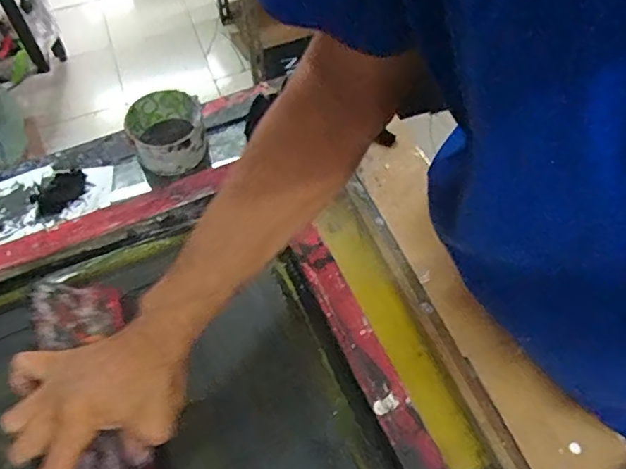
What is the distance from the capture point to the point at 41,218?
54.0cm

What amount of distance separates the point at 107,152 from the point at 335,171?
0.30 metres

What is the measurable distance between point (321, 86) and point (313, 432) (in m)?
0.27

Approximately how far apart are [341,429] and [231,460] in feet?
0.30

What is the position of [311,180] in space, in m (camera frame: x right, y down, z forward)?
(-0.002, -0.040, 0.405)

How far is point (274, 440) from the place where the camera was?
1.453 ft

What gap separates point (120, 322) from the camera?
470 millimetres

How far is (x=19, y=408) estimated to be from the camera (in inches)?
14.38

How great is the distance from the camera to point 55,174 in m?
0.57

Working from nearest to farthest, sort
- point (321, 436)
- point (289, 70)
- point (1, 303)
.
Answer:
1. point (321, 436)
2. point (1, 303)
3. point (289, 70)

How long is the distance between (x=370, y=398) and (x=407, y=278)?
136 millimetres

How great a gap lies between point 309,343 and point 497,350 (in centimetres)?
16.0

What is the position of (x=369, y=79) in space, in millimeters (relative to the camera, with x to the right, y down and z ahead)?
(38, -108, 388)

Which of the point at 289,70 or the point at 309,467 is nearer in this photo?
the point at 309,467

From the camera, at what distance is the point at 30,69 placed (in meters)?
1.39

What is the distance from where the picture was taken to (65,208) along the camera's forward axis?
54.7cm

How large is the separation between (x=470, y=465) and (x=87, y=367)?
1.093 ft

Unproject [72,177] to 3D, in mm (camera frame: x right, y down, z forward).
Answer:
(-258, -62, 564)

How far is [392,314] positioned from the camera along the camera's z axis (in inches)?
22.09

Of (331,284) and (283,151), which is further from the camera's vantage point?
(331,284)

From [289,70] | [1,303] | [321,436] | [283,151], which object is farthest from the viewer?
[289,70]

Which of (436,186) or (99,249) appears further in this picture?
(99,249)

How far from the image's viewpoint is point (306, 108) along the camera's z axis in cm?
39.5
